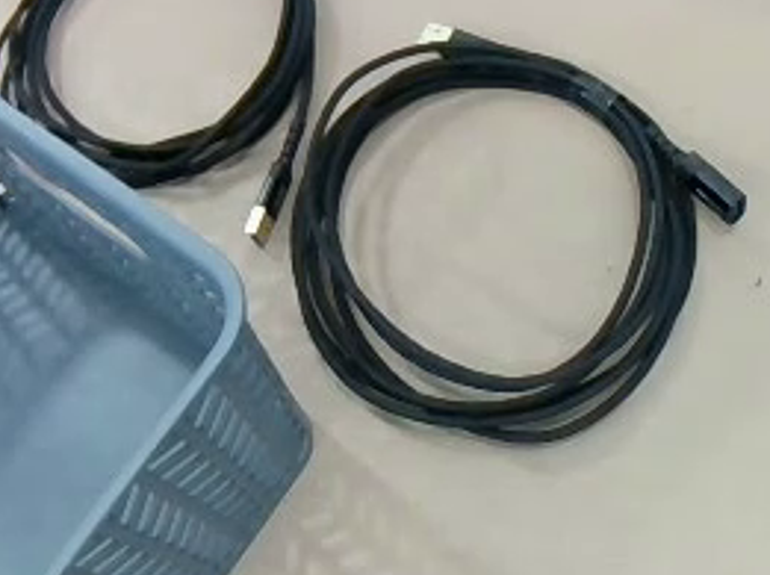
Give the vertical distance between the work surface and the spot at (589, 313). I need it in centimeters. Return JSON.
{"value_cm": 0.0}
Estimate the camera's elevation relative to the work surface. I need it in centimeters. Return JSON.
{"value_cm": 39.4}
